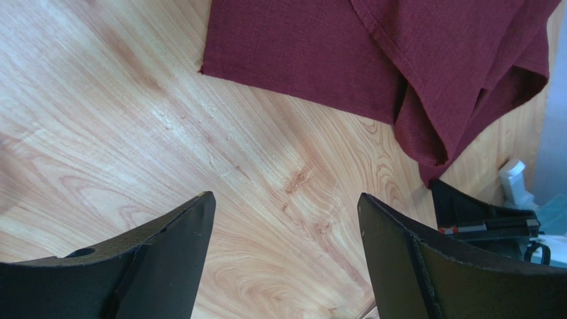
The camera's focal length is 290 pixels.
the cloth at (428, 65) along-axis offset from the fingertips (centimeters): 15.1
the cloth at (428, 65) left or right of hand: right
